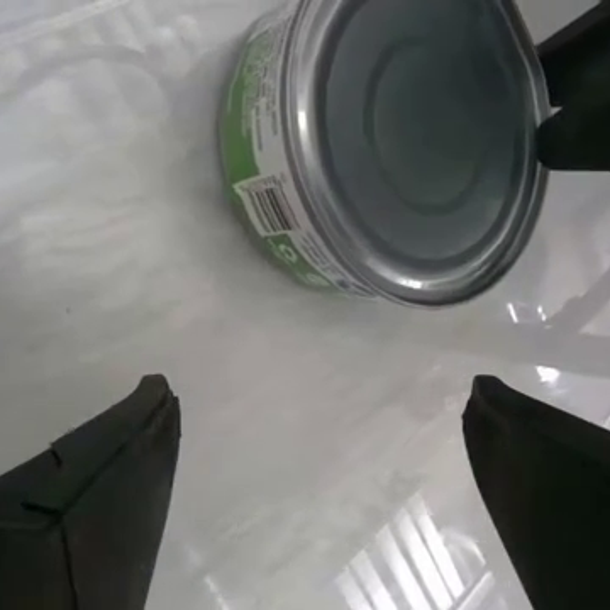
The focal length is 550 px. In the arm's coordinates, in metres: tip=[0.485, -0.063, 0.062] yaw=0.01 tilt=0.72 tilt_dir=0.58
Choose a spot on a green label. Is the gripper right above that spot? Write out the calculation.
Green label: at (417, 146)
Where the gripper would land: (210, 385)
Gap right in the image ≈ 0.035 m
Gap up in the image ≈ 0.060 m
Image right, in the arm's axes = (cos(yaw), sin(yaw)) = (cos(0.01), sin(0.01)) = (1.000, 0.010)
Image up, in the arm's axes = (-sin(yaw), cos(yaw)) = (-0.010, 1.000)
Move = gap right × image right + gap up × image up = 0.035 × (1.000, 0.010) + 0.060 × (-0.010, 1.000) = (0.034, 0.060) m
Goal = tip + move = (0.485, -0.063) + (0.034, 0.060) = (0.519, -0.003) m
Distance to move = √(0.034² + 0.060²) = 0.069 m
Lined up (within 0.02 m)? 0.069 ≥ 0.02, so no
